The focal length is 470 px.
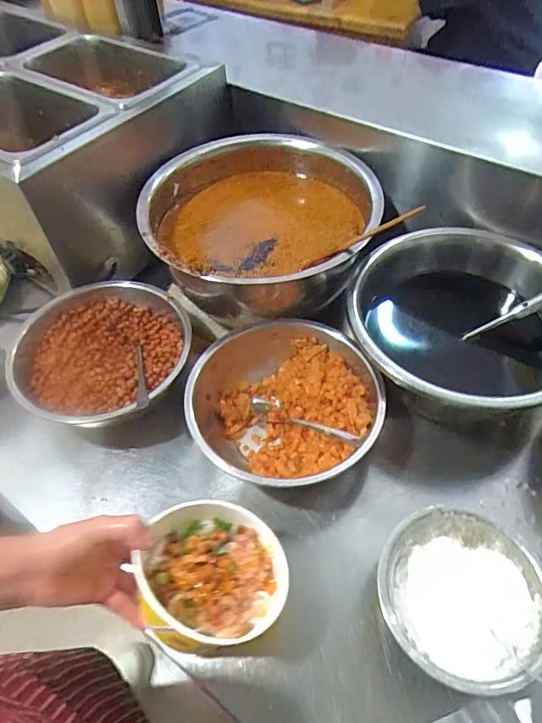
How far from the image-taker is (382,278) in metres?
0.639

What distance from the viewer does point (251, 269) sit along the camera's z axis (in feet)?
1.988

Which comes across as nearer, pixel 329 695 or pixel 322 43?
pixel 329 695

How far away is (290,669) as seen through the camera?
0.428 meters

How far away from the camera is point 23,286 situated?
743mm

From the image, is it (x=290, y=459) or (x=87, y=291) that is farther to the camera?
(x=87, y=291)

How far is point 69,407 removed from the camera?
54.8cm

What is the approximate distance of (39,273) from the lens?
697mm

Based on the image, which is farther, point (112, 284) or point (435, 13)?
point (435, 13)

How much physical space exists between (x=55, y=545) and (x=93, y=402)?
208 millimetres

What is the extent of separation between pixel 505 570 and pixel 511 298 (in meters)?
0.305

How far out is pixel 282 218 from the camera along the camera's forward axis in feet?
2.399

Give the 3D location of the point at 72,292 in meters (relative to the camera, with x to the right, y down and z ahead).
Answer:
(-0.269, -0.093, 0.640)

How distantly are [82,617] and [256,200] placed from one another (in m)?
0.984

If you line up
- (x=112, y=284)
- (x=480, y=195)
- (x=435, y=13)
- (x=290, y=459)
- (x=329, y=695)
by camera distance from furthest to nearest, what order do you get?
(x=435, y=13)
(x=480, y=195)
(x=112, y=284)
(x=290, y=459)
(x=329, y=695)

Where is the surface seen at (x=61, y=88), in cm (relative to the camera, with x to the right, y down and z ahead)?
(-30.1, -39.3, 67.9)

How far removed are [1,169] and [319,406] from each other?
46.8 centimetres

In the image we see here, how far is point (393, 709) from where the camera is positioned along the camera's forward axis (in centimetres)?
40.9

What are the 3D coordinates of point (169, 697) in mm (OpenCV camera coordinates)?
(-235, 780, 1097)

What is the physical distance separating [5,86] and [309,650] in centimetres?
86.5

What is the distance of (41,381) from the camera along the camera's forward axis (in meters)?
0.582

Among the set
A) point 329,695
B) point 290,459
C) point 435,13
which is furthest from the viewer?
point 435,13

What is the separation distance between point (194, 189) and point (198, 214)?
3.7 cm
